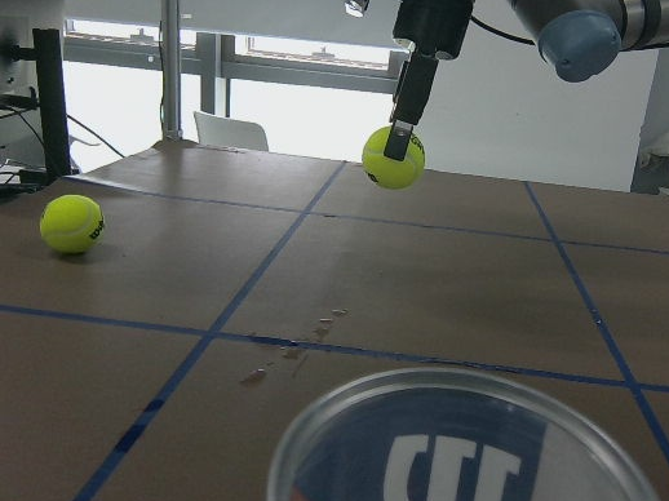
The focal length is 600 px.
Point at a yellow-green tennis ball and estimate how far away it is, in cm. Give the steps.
Pixel: (72, 217)
Opposite edges: (72, 195), (72, 252)
Size in pixels = 252 - 195 = 57 px
Actual size: about 6.6 cm
Depth = focal length * actual size / size in pixels = 600 * 6.6 / 57 = 69.5 cm
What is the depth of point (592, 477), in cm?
43.3
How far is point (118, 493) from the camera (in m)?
0.372
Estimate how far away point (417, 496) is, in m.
0.397
